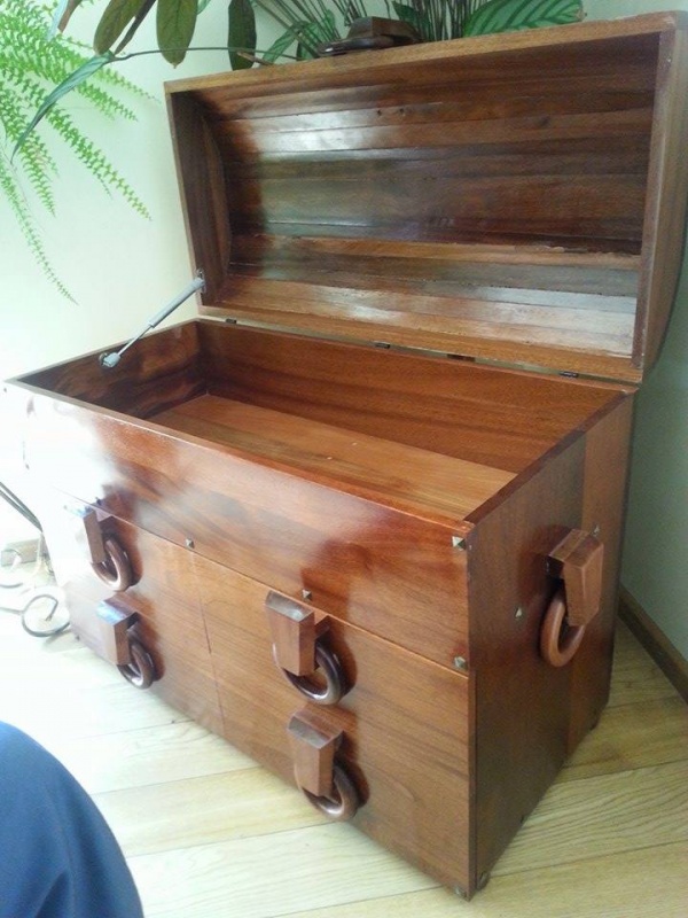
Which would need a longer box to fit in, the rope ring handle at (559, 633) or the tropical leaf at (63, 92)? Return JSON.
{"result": "tropical leaf"}

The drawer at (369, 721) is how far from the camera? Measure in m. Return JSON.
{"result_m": 1.28}

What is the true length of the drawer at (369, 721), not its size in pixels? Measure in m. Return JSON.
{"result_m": 0.44}

